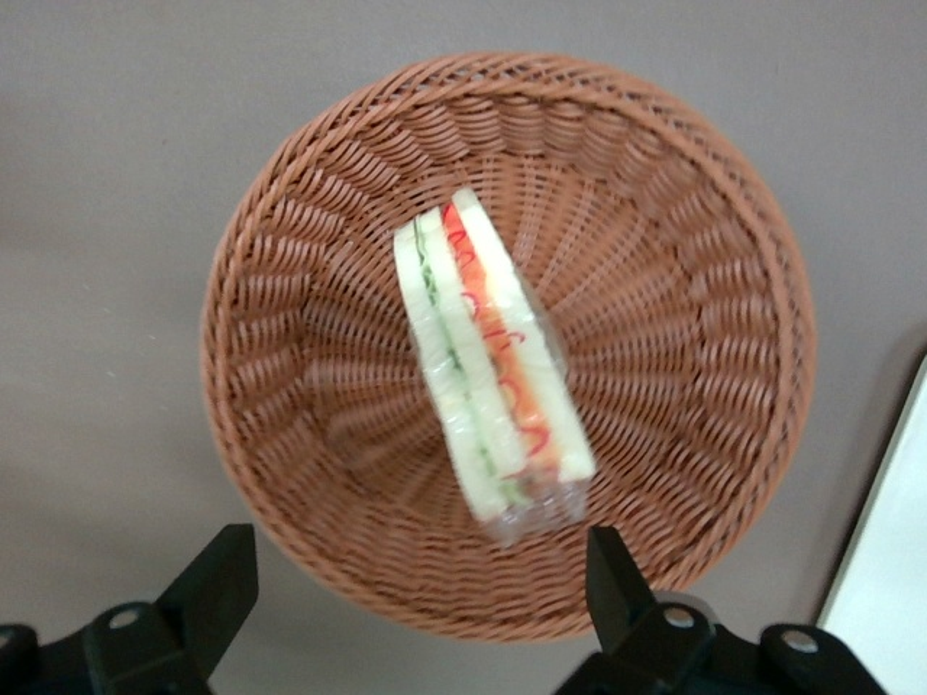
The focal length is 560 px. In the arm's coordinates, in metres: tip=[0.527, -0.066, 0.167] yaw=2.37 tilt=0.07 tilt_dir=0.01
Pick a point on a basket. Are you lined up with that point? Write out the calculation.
Basket: at (697, 361)
Spot straight below the gripper: (458, 384)
Gap right in the image ~ 0.130 m
Gap up in the image ~ 0.017 m
Image right, in the arm's axes = (cos(yaw), sin(yaw)) = (cos(2.37), sin(2.37)) = (-0.717, 0.697)
Image up, in the arm's axes = (-sin(yaw), cos(yaw)) = (-0.697, -0.717)
Move = gap right * image right + gap up * image up = 0.130 * (-0.717, 0.697) + 0.017 * (-0.697, -0.717) = (-0.105, 0.078) m
Goal = tip + move = (0.527, -0.066) + (-0.105, 0.078) = (0.422, 0.012) m
Length of the move = sqrt((-0.105)**2 + 0.078**2) = 0.131 m
Lined up (within 0.02 m)? 0.131 >= 0.02, so no
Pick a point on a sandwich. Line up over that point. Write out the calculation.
Sandwich: at (488, 391)
Spot straight below the gripper: (458, 384)
Gap right in the image ~ 0.017 m
Gap up in the image ~ 0.027 m
Image right, in the arm's axes = (cos(yaw), sin(yaw)) = (cos(2.37), sin(2.37)) = (-0.717, 0.697)
Image up, in the arm's axes = (-sin(yaw), cos(yaw)) = (-0.697, -0.717)
Move = gap right * image right + gap up * image up = 0.017 * (-0.717, 0.697) + 0.027 * (-0.697, -0.717) = (-0.031, -0.008) m
Goal = tip + move = (0.527, -0.066) + (-0.031, -0.008) = (0.496, -0.074) m
Length of the move = sqrt((-0.031)**2 + (-0.008)**2) = 0.032 m
Lined up before the move (within 0.02 m)? 0.032 >= 0.02, so no
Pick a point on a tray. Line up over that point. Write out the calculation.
Tray: at (885, 581)
Spot straight below the gripper: (458, 384)
Gap right in the image ~ 0.262 m
Gap up in the image ~ -0.127 m
Image right, in the arm's axes = (cos(yaw), sin(yaw)) = (cos(2.37), sin(2.37)) = (-0.717, 0.697)
Image up, in the arm's axes = (-sin(yaw), cos(yaw)) = (-0.697, -0.717)
Move = gap right * image right + gap up * image up = 0.262 * (-0.717, 0.697) + (-0.127) * (-0.697, -0.717) = (-0.099, 0.274) m
Goal = tip + move = (0.527, -0.066) + (-0.099, 0.274) = (0.428, 0.208) m
Length of the move = sqrt((-0.099)**2 + 0.274**2) = 0.291 m
Lined up before the move (within 0.02 m)? 0.291 >= 0.02, so no
